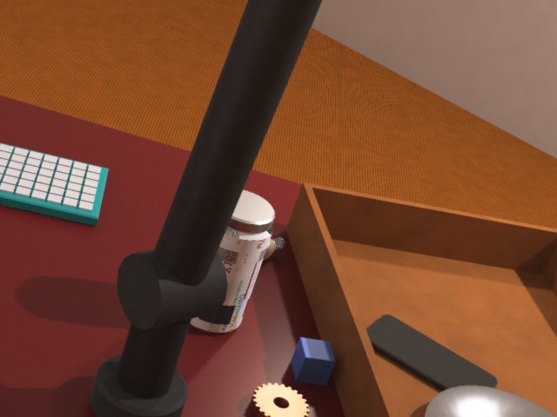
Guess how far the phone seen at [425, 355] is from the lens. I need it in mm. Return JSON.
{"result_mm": 1169}
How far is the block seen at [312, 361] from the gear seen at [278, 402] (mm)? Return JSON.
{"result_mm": 63}
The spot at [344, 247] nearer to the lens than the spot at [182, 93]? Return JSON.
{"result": true}
